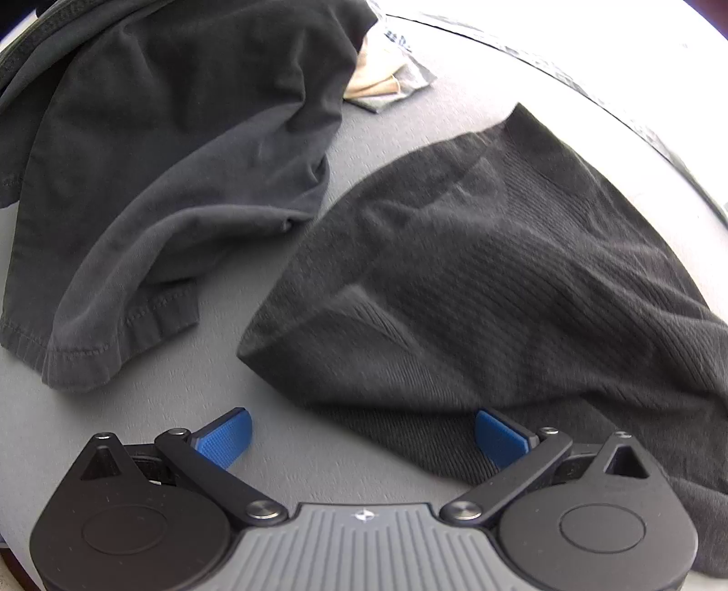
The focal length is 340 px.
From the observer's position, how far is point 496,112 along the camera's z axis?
0.25 metres

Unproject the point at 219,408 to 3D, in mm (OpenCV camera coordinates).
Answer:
(-71, 37, 155)

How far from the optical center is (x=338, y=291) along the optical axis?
16.1cm

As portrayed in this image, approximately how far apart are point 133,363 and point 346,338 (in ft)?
0.39

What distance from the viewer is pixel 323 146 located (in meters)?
0.20

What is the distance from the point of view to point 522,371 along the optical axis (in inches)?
6.04

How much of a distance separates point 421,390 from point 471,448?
0.126ft

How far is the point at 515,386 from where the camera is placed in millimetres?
153

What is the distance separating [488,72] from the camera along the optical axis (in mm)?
282

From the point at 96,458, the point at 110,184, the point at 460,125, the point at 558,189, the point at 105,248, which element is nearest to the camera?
the point at 96,458

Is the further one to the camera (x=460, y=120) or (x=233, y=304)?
(x=460, y=120)

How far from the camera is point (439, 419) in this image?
0.502 ft

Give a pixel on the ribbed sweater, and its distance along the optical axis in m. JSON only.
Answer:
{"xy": [501, 273], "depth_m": 0.158}

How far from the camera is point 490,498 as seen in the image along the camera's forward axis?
0.211 ft

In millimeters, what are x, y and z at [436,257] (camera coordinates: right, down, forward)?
(36, -37, 162)

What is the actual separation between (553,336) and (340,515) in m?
0.14

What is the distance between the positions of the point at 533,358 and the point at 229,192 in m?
0.19

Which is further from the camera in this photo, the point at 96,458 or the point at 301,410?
the point at 301,410

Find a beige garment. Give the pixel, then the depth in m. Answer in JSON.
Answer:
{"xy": [378, 80], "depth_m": 0.232}

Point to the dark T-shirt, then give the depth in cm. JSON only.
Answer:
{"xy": [159, 159], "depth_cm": 17.6}
